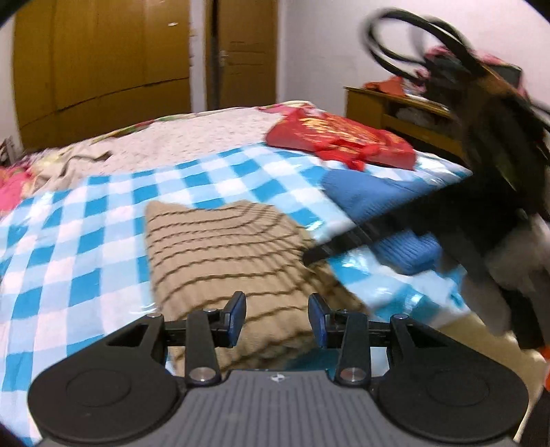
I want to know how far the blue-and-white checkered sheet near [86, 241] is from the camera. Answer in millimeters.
~343mm
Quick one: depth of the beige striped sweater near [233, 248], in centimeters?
~28.2cm
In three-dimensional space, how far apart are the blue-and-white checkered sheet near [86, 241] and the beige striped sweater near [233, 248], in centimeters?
~27.9cm
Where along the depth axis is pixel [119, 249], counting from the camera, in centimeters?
~33.0cm
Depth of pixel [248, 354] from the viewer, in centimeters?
~18.3cm
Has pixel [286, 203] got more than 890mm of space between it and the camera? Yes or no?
No
